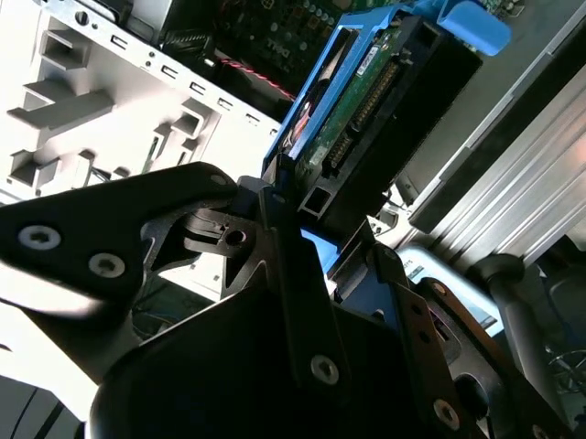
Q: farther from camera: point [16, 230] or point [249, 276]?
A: Point [249, 276]
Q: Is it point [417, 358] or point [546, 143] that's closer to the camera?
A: Point [417, 358]
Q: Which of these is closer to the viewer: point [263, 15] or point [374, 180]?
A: Point [374, 180]
